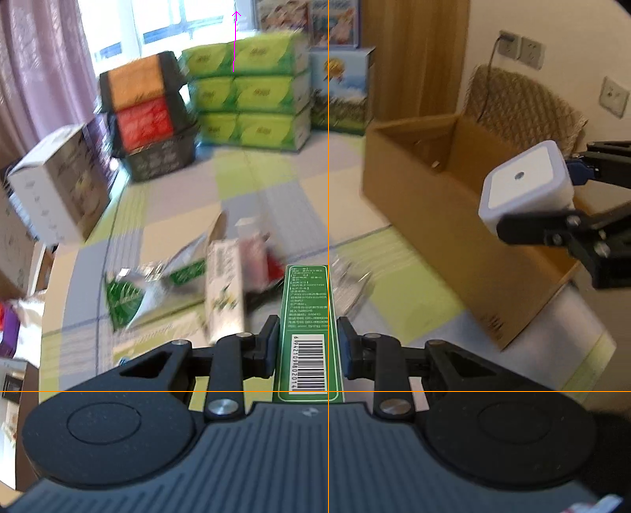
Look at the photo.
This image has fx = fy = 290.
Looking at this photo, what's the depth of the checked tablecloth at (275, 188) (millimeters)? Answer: About 511mm.
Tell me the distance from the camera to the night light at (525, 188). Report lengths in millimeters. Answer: About 131mm from the camera.
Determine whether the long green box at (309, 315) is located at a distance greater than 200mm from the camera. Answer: no
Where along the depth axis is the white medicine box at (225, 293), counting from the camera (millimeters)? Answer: Looks like 319mm.
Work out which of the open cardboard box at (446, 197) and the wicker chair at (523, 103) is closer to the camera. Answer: The nearer one is the open cardboard box.
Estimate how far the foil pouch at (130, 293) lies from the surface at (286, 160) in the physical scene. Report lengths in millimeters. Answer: My estimate is 392mm.
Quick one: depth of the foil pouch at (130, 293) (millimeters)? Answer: Close to 319mm.
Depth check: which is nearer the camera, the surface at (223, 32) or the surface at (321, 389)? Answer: The surface at (321, 389) is closer to the camera.
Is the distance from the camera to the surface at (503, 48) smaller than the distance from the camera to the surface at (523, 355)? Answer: no
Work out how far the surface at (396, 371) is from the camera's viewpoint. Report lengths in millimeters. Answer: It's roughly 77mm from the lens.
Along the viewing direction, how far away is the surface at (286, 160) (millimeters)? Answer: Estimated at 576mm.
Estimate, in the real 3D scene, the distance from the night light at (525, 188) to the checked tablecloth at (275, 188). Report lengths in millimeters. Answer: I get 428mm.
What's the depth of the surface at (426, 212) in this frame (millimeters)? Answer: Roughly 342mm.
